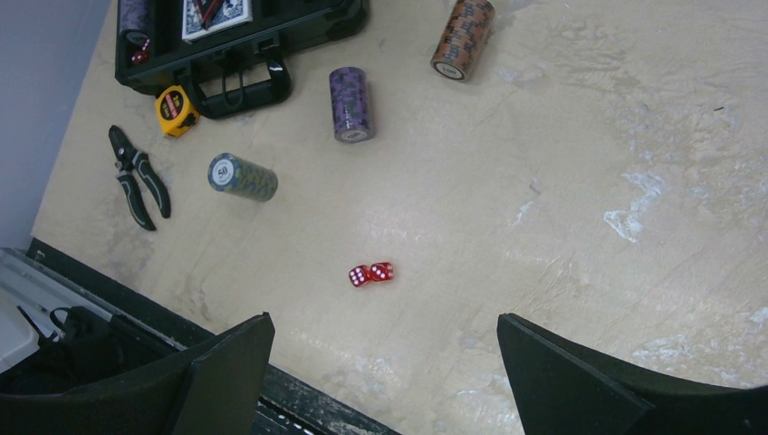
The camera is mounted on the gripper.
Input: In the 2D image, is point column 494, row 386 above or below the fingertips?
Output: Below.
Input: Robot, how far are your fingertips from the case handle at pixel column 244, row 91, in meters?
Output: 0.396 m.
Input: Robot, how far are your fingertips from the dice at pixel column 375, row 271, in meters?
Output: 0.234 m.
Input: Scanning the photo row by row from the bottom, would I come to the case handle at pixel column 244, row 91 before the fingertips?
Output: No.
